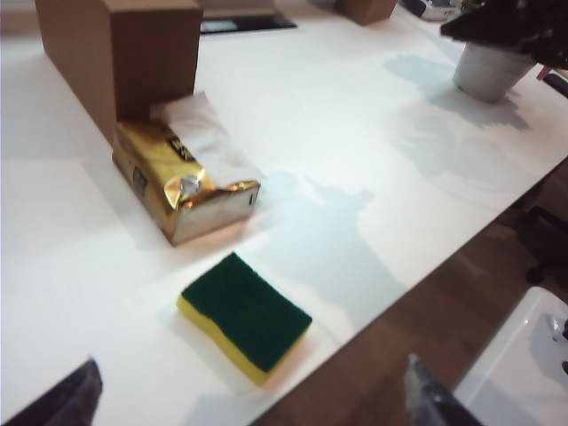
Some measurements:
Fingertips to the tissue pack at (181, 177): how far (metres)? 0.321 m
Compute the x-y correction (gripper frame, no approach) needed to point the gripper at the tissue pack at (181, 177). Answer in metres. 0.101 m to the left / 0.080 m down
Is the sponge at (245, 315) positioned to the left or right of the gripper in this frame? left
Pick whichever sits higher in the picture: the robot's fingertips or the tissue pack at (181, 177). the tissue pack at (181, 177)
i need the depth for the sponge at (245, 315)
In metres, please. 0.351 m
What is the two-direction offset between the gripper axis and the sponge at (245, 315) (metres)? 0.033 m to the left / 0.168 m down
